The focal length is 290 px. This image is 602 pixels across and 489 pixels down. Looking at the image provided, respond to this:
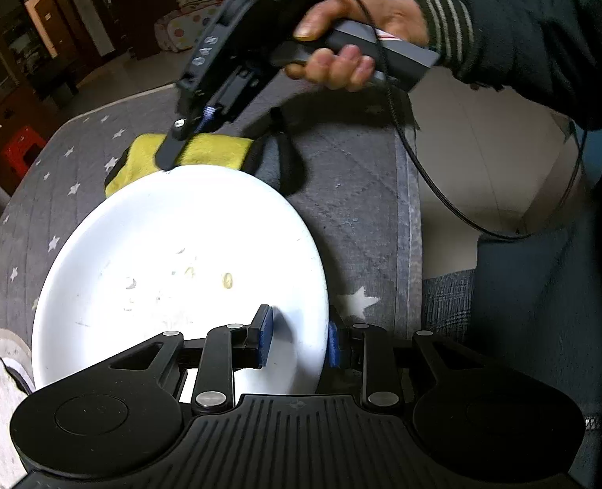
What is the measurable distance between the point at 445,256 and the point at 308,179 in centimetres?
87.8

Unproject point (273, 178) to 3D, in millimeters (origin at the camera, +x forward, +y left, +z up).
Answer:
(231, 22, 53)

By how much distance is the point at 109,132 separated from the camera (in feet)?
1.162

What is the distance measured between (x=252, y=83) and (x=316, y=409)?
8.91 inches

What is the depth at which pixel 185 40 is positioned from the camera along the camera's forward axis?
97.98 inches

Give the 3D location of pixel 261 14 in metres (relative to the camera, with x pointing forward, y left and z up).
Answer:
(0.144, 0.024, 0.147)

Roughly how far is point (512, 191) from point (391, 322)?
4.283ft

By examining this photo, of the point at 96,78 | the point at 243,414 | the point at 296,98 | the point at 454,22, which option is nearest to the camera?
the point at 243,414

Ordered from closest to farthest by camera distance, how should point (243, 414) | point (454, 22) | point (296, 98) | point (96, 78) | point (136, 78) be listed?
point (243, 414) < point (454, 22) < point (296, 98) < point (136, 78) < point (96, 78)

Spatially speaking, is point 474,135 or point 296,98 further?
point 474,135

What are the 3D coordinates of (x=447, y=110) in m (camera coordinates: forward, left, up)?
(1.386, -0.829, 0.755)

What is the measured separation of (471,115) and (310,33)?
1.636m

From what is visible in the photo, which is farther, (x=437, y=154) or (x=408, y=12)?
(x=437, y=154)

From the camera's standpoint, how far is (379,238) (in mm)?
193

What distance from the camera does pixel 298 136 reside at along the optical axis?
10.38 inches

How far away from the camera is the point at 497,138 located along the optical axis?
1.230 m

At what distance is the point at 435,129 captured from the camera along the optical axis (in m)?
1.309

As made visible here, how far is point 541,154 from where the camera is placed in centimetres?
112.8

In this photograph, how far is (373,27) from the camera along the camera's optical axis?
0.539 feet

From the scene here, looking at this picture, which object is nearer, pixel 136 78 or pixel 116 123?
pixel 116 123

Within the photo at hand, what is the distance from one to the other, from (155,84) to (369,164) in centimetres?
280.3

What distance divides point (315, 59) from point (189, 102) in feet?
0.305

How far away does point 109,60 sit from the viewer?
11.115 ft
